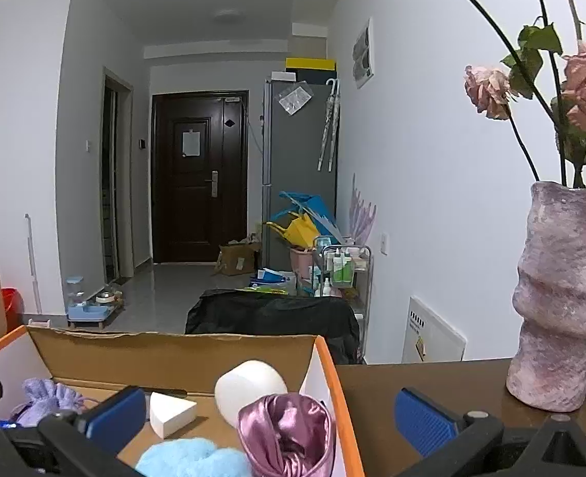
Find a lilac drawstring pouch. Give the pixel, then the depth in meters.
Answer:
(47, 399), 0.264 meters

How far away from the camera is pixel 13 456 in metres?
0.052

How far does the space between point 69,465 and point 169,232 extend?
4.852m

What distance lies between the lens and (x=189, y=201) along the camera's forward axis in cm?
464.3

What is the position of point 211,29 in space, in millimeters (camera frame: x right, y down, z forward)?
(-853, -2359, 3758)

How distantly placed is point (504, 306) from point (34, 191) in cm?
282.0

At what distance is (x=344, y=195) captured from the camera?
262.4 centimetres

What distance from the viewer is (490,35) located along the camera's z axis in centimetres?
80.5

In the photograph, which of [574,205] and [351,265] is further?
[351,265]

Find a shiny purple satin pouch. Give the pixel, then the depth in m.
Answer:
(286,437), 0.218 m

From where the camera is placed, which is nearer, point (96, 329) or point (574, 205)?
point (574, 205)

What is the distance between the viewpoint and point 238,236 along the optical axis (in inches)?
188.25

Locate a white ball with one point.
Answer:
(250, 389)

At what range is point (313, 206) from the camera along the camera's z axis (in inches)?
99.51

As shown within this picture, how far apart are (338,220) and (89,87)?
2.334 metres

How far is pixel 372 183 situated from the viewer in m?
1.992

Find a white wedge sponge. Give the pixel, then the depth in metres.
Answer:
(170, 412), 0.299 metres

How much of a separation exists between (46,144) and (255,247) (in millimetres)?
2496

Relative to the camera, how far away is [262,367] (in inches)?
12.28

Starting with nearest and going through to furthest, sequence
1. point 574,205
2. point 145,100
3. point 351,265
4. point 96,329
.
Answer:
1. point 574,205
2. point 351,265
3. point 96,329
4. point 145,100

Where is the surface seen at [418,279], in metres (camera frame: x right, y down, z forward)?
(0.459, 0.138, 1.341)
